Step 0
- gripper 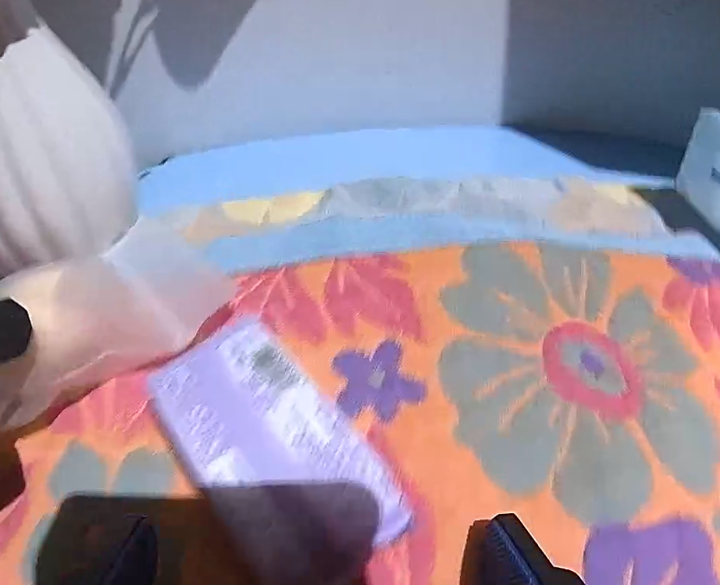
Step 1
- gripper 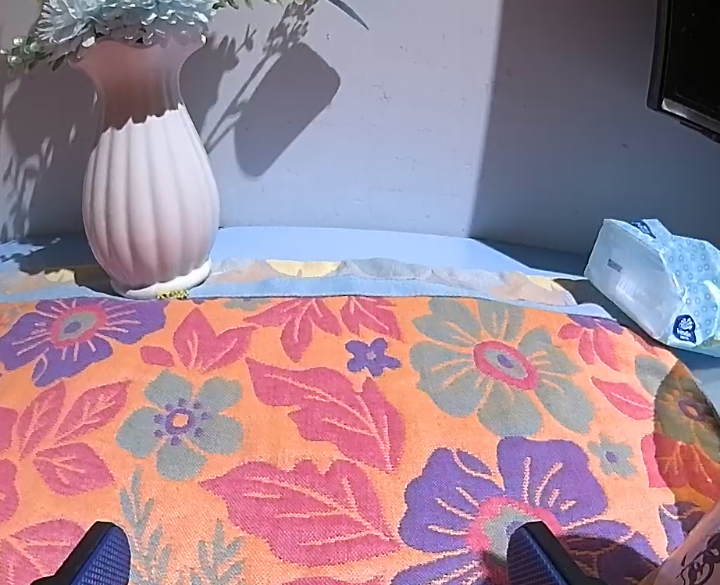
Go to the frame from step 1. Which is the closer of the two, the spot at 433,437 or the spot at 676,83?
Looks like the spot at 433,437.
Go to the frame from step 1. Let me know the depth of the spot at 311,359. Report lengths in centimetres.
Looks like 23.7 cm.
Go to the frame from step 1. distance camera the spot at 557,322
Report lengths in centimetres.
It's 27.2 cm away.
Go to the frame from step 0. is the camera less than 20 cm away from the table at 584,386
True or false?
true
